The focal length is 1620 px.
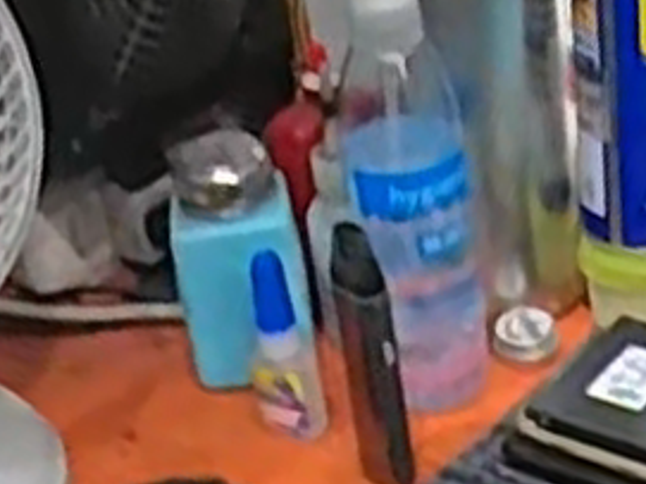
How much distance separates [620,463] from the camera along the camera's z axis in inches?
22.27

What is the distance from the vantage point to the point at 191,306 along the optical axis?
2.245ft

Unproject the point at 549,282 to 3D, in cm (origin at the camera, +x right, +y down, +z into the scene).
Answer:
(9.9, 1.8, 70.3)

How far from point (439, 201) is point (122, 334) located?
0.634 ft

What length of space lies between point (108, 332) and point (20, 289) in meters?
0.052

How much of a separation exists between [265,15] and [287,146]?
0.091 m

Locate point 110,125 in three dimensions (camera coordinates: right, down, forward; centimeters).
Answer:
(-9.0, -4.9, 70.0)

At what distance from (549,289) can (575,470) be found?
0.141 metres

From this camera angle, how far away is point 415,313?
639mm

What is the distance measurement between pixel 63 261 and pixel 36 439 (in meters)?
0.145

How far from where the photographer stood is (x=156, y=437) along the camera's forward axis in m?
0.681

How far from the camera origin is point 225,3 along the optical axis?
72.9cm

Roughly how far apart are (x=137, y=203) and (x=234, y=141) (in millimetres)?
133

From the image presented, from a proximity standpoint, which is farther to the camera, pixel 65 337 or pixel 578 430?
pixel 65 337

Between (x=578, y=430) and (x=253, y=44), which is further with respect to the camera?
(x=253, y=44)

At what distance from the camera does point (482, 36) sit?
654 millimetres

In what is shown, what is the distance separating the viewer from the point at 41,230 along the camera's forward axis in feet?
2.508

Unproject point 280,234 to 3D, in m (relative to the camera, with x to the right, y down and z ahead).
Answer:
(-0.017, -0.003, 0.667)

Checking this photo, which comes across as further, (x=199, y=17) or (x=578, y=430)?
(x=199, y=17)

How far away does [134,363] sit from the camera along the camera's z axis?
72.0 centimetres

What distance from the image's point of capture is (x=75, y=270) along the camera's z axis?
779 mm
